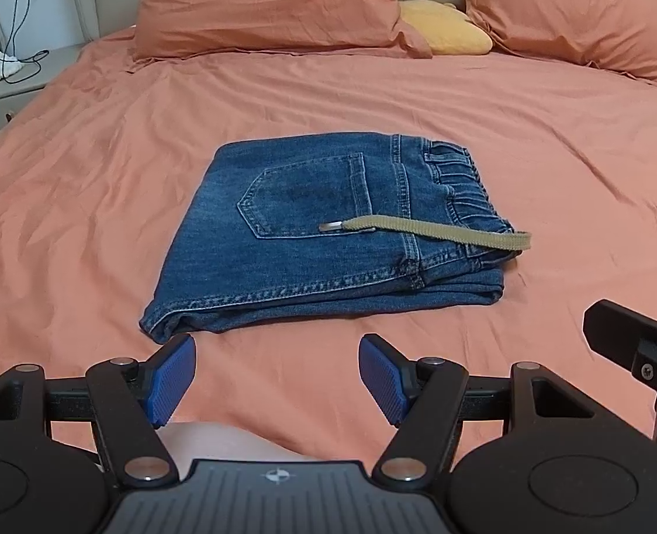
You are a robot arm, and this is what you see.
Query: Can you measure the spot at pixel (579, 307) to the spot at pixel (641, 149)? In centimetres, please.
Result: approximately 45.5 cm
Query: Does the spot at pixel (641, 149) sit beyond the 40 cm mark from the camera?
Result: yep
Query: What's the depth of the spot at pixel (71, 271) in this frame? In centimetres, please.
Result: approximately 40.0 cm
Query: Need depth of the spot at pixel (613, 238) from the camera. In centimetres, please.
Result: approximately 46.3 cm
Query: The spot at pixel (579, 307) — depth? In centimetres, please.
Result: approximately 38.8 cm
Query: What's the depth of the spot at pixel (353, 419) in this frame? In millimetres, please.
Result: approximately 307 mm
